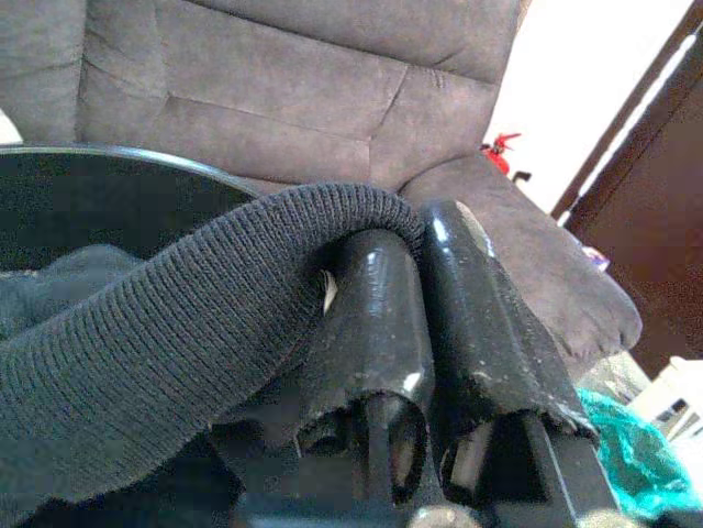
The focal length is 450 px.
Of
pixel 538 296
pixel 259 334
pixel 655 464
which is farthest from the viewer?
pixel 655 464

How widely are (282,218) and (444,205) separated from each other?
0.112 feet

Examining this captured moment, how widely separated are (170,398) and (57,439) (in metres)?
0.020

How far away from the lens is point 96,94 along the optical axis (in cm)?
78.5

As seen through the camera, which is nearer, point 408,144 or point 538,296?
point 538,296

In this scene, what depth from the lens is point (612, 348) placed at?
0.718m

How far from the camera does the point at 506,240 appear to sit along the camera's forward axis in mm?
806

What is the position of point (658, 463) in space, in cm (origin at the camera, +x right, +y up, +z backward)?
(60.9, -41.3, -88.9)

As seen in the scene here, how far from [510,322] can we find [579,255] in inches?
32.77

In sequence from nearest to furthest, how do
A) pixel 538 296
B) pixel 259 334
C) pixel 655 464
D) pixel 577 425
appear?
pixel 577 425
pixel 259 334
pixel 538 296
pixel 655 464

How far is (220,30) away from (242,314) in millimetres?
864

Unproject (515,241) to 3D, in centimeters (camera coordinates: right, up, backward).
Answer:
(29.3, 2.7, -80.3)

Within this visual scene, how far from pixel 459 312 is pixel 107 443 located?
6.7cm

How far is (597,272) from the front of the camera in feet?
2.545

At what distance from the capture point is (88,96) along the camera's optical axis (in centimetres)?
78.6

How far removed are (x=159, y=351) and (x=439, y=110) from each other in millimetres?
974

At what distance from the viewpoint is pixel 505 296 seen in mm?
66

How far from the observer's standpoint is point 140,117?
80.2 centimetres

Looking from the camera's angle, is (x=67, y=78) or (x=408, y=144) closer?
(x=67, y=78)

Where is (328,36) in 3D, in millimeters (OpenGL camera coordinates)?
(-46, 428, -870)

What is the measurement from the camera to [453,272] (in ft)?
0.231

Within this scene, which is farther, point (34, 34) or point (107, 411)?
point (34, 34)

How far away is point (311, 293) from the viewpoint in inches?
3.40
